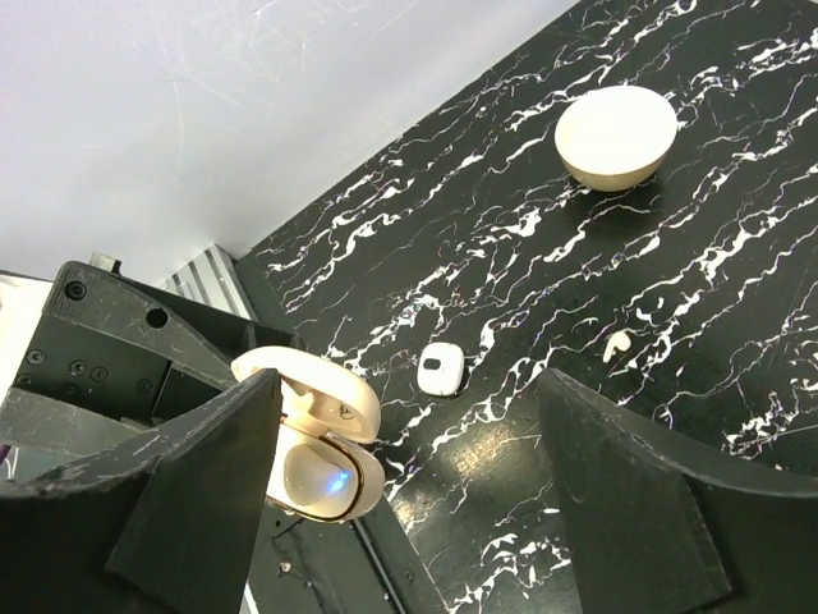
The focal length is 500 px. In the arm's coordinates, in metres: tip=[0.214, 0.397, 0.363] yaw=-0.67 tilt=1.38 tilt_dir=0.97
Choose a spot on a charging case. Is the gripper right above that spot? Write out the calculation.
Charging case: pixel (325, 479)
Where the gripper would land: (545, 512)
Error right in the image ≈ -0.025 m
Error up in the image ≈ -0.028 m, after correcting for the viewing angle (in raw pixels, the point is above the landing spot)
Image right, in the arm's axes = (cos(yaw), sin(yaw)) = (cos(-0.67), sin(-0.67)) = (0.784, -0.621)
Image up, in the arm's axes = (-sin(yaw), cos(yaw)) = (0.621, 0.784)
Move = error right × image right + error up × image up = -0.025 × (0.784, -0.621) + (-0.028) × (0.621, 0.784) = (-0.037, -0.006) m
New position = tip + move = (0.214, 0.397) + (-0.037, -0.006) = (0.177, 0.391) m
Length of the move = √((-0.037)² + (-0.006)²) = 0.037 m
Lined up (within 0.02 m)? 0.037 ≥ 0.02, so no
